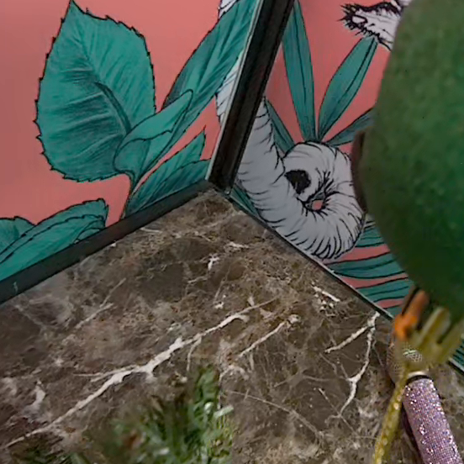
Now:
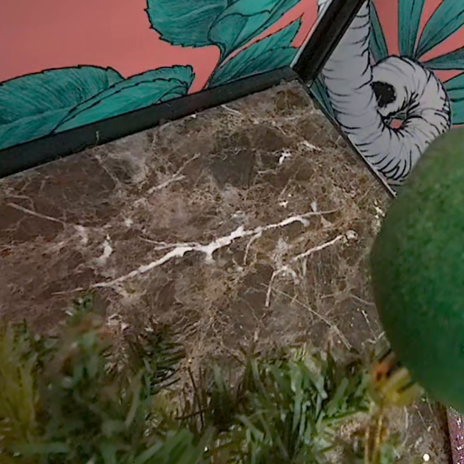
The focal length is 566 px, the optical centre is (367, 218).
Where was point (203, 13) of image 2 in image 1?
[103, 144]
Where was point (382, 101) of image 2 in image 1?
[299, 187]
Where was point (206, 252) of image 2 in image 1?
[146, 372]
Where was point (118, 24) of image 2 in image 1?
[18, 174]
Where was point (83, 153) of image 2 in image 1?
[2, 306]
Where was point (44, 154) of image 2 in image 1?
out of view
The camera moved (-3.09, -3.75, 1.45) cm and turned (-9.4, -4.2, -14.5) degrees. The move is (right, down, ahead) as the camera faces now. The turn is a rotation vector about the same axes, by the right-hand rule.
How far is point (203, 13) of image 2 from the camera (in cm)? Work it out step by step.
Same point in image 1: (103, 144)
Lens distortion: small, but non-square pixels can throw off triangulation
Depth ≈ 60.5 cm
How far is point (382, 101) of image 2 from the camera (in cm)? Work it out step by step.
Same point in image 1: (299, 187)
Lens distortion: small, but non-square pixels can throw off triangulation
Depth ≈ 81.6 cm
